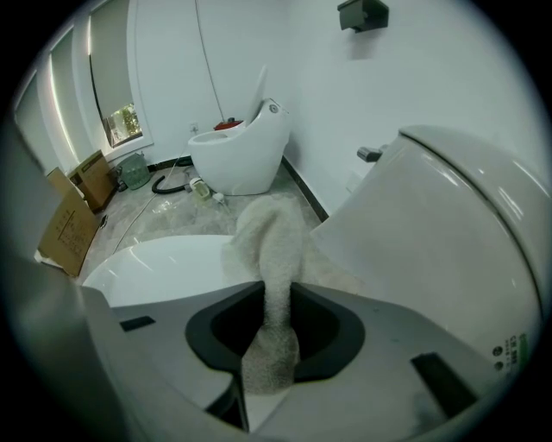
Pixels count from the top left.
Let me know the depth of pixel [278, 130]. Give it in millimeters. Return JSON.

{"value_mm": 664}

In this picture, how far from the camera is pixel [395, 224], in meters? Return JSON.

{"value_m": 0.113}

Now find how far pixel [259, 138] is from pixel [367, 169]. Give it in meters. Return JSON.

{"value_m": 0.566}

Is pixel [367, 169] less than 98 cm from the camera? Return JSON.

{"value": true}

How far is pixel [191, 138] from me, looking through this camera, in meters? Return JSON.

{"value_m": 0.741}

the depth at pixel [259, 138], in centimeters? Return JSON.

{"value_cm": 65.7}

